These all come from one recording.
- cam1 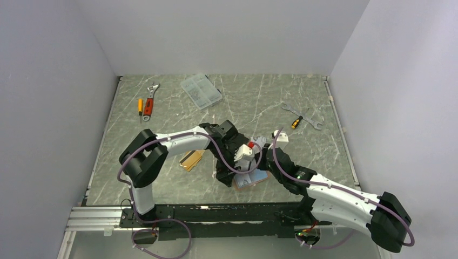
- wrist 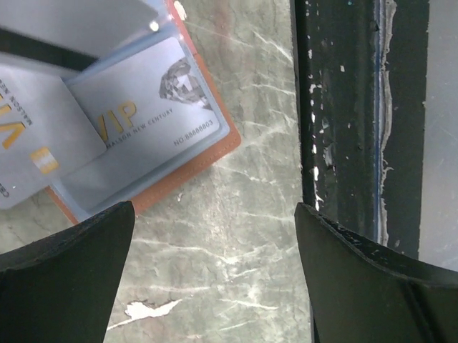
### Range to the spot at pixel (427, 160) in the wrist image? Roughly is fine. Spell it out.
two hundred seventy-three millimetres

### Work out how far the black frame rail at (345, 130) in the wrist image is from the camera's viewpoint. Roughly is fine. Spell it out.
two hundred thirty millimetres

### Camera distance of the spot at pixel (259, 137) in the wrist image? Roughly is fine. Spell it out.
two hundred one millimetres

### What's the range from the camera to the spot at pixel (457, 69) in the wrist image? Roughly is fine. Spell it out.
two hundred sixty-six millimetres

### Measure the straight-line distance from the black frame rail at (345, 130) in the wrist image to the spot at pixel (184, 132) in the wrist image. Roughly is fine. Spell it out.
one hundred twenty-seven millimetres

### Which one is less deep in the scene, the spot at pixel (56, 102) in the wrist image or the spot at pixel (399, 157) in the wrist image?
the spot at pixel (56, 102) in the wrist image

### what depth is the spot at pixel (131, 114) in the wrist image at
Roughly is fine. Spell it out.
one hundred fifty-six millimetres

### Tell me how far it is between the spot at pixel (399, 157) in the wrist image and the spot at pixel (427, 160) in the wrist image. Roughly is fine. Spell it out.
thirty-nine millimetres

